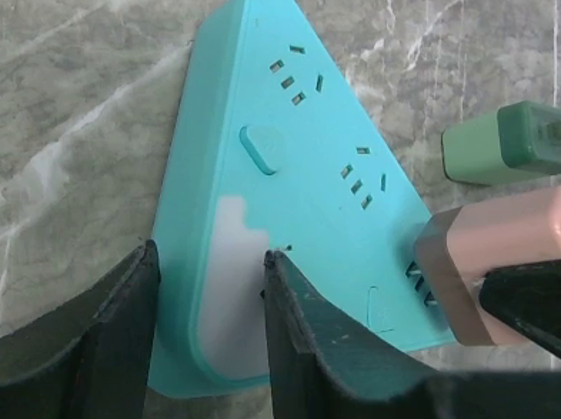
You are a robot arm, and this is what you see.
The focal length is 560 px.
In the camera image, if the gripper moves a little to the left, is it moving away from or toward the green plug?
A: toward
B: away from
B: away from
Suppose the picture is mirrored top-to-bottom. Is the green plug then to the right or left of the power strip?
A: left
B: right
B: right
